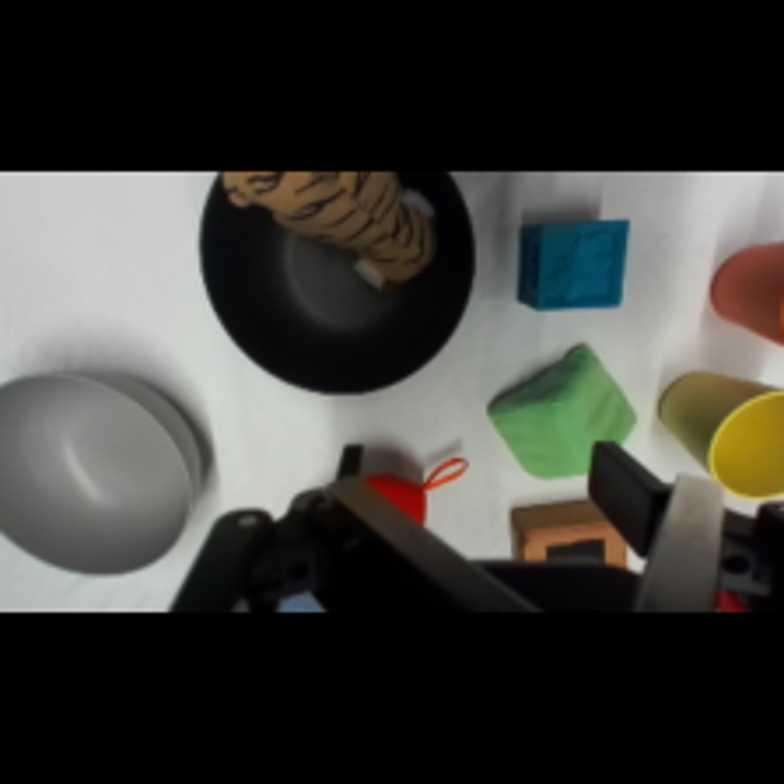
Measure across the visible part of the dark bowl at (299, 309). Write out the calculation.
Physical size ~ 17.4 cm
Opposite edges: (212, 293), (471, 278)
Size in the image = sqrt((471 - 212)**2 + (293 - 278)**2) = 259 px
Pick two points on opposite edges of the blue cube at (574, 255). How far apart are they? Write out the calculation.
Physical size ~ 5.1 cm
Opposite edges: (574, 225), (574, 306)
Size in the image = 306 - 225 = 81 px
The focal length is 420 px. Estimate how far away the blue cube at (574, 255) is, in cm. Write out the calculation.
Distance = focal length * physical size / size in the image = 420 * 5.1 / 81 = 26.4 cm
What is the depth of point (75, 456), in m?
0.39
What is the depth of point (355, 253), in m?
0.33
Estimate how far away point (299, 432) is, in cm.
37.6
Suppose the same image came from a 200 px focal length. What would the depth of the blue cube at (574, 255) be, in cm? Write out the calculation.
Distance = focal length * physical size / size in the image = 200 * 5.1 / 81 = 12.6 cm
